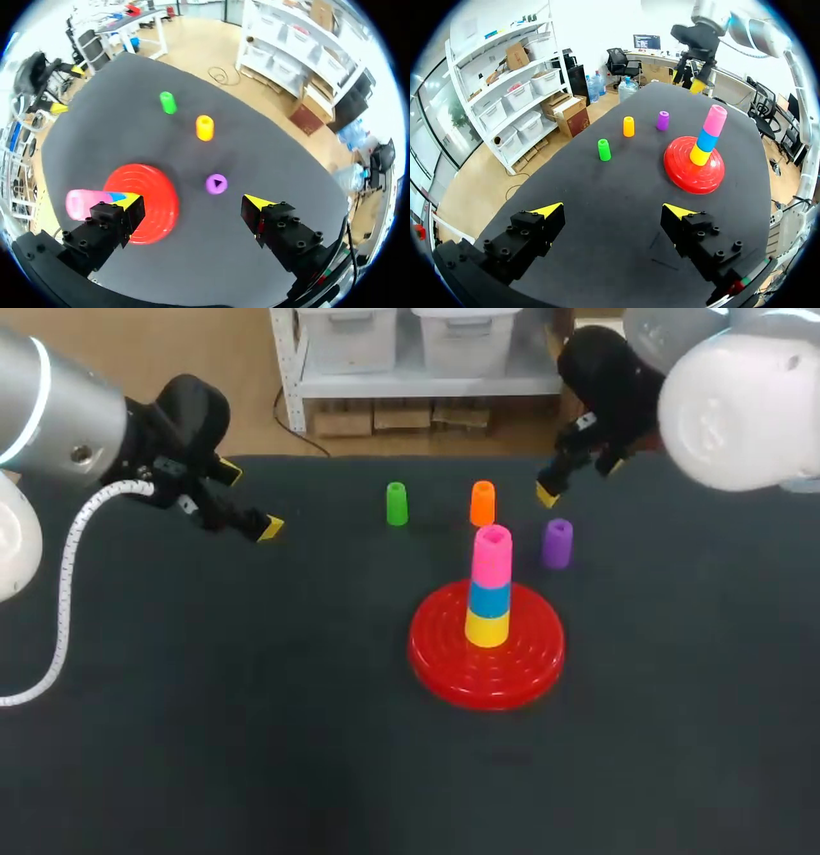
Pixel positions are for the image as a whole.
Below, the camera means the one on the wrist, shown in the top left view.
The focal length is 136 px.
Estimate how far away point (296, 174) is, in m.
0.25
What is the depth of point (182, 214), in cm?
24.1
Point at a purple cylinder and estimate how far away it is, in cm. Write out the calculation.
Pixel: (216, 183)
Opposite edges: (205, 184), (227, 184)
Size in the image = 227 - 205 = 22 px
True size: about 3.5 cm
Distance from the camera = focal length * true size / size in the image = 136 * 3.5 / 22 = 21.6 cm
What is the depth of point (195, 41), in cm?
168.9
